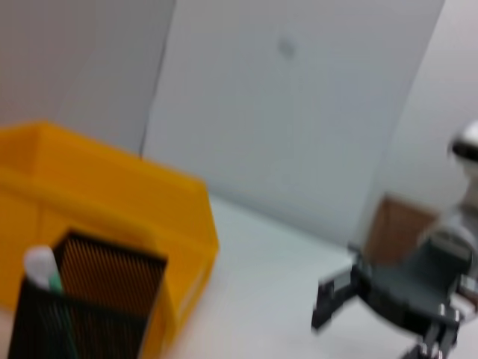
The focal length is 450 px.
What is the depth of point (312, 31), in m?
0.710
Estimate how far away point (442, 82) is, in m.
1.605
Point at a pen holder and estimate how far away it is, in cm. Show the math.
Position in the image: (97, 319)
Opposite edges: (21, 290), (148, 322)
Span in pixels = sqrt((148 - 21)^2 + (322 - 290)^2) = 131 px
Real span ≈ 7.0 cm
Distance = focal length * real span / span in pixels = 450 * 7.0 / 131 = 24.0 cm
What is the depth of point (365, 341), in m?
0.459
